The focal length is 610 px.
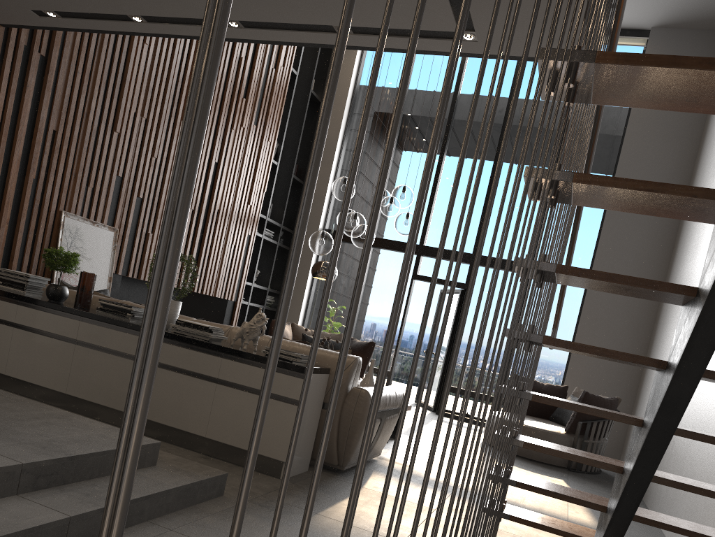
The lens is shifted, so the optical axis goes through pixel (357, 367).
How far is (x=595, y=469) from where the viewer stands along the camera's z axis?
723cm

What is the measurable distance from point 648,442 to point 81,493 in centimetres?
213

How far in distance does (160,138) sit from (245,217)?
203 centimetres

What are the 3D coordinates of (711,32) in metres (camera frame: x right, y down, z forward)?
(4.75, -4.50, 8.21)

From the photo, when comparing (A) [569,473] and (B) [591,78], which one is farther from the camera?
(A) [569,473]

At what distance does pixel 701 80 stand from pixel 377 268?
8569 millimetres

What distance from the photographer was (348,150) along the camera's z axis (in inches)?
400

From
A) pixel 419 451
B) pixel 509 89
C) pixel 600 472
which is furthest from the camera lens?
pixel 509 89

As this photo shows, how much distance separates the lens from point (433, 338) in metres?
1.00

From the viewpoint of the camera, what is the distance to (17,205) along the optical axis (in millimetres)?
5141

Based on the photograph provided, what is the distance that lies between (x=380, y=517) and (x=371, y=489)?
3.28m

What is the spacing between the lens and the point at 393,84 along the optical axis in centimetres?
993

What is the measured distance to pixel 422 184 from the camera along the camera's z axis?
577mm

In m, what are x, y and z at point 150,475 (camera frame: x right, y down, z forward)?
(-0.95, 0.49, 2.81)

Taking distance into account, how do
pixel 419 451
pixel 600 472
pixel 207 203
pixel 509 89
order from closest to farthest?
pixel 419 451
pixel 600 472
pixel 207 203
pixel 509 89

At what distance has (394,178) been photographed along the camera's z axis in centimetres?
989

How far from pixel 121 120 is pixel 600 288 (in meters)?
5.44

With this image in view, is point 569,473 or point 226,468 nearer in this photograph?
point 226,468

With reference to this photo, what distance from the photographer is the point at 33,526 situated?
6.56ft

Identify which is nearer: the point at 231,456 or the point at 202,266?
the point at 231,456

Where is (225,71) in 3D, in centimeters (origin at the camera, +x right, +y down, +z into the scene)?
(-157, -351, 725)

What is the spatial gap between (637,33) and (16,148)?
8141 mm

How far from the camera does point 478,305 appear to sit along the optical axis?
1.03 metres
